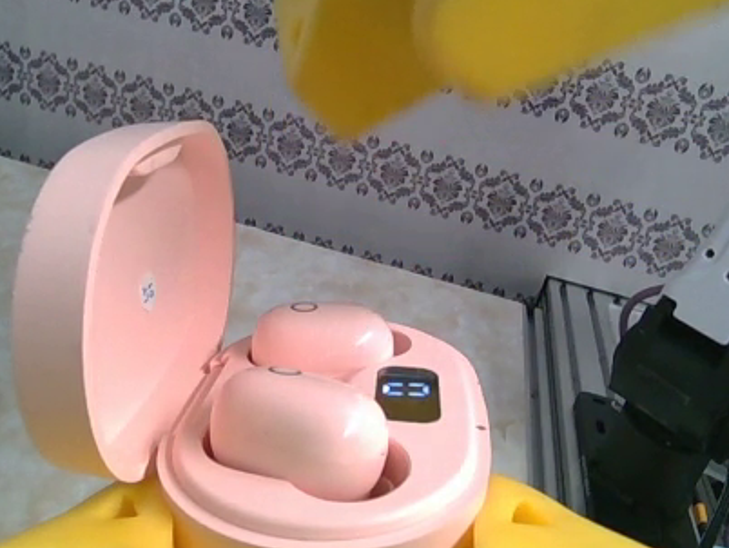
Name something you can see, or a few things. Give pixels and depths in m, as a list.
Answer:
- pink case (330, 547): 0.070 m
- lid (122, 302): 0.086 m
- small lit display (407, 391): 0.095 m

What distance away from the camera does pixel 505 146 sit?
74.2 cm

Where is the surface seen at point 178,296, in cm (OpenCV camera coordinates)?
(-2.7, 0.3, 10.2)

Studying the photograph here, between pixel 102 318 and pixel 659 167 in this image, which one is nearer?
pixel 102 318

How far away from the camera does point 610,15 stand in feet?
0.278

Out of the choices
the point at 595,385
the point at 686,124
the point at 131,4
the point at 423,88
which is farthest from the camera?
the point at 131,4

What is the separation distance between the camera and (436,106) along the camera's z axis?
2.418 ft

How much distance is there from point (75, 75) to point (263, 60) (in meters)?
0.230

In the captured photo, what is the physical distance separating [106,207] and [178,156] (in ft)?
0.098

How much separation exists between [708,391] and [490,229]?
38.3 cm

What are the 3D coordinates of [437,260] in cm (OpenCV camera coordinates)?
(8.2, -1.6, 81.3)

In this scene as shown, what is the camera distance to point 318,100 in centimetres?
11.8

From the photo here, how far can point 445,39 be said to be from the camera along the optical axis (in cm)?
8.7

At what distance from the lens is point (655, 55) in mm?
679

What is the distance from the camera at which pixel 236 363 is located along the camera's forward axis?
0.103m

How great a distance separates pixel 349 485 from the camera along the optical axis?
2.98 inches

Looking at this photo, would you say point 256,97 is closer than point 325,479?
No

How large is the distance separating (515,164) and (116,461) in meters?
0.708
